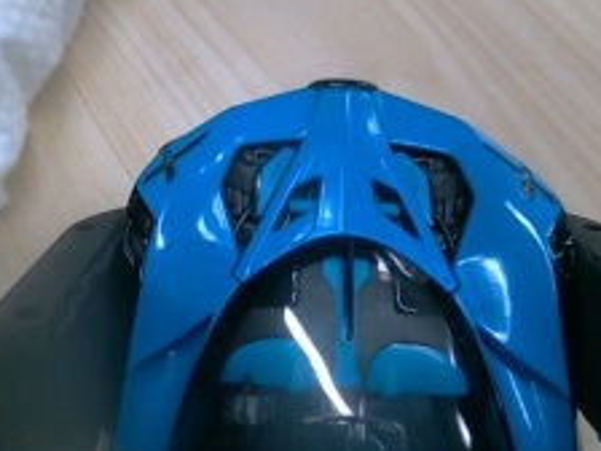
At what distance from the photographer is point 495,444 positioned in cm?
7.1

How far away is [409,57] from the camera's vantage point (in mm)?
136

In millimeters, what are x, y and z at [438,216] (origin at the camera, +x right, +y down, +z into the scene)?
(18, -1, 76)

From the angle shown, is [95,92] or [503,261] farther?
[95,92]

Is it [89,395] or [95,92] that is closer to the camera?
[89,395]

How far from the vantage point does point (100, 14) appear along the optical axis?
0.14 m

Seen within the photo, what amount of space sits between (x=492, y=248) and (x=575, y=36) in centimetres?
8.9

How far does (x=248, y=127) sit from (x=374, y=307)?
30mm

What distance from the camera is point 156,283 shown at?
7.3cm

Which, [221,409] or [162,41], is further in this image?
[162,41]

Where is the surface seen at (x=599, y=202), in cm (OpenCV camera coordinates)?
(6.2, -0.5, 12.4)

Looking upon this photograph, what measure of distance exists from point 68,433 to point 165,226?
27 millimetres

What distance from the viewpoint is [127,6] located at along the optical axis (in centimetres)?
14.2

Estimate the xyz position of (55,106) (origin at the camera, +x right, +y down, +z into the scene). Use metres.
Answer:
(-0.057, -0.028, 0.132)

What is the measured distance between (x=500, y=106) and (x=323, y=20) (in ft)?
0.15

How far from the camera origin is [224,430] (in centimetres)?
7.0

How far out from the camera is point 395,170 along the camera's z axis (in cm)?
7.7

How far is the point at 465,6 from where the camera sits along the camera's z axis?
0.14 meters

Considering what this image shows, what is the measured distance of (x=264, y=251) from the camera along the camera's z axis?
0.07 meters

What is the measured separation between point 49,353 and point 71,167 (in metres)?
0.07

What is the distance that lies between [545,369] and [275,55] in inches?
3.70
